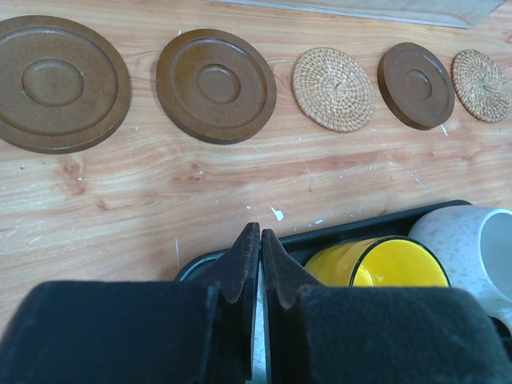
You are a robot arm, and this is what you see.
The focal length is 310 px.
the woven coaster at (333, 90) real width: 10 cm
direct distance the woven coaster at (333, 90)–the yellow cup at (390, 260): 18 cm
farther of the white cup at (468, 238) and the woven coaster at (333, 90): the woven coaster
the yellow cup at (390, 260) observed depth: 24 cm
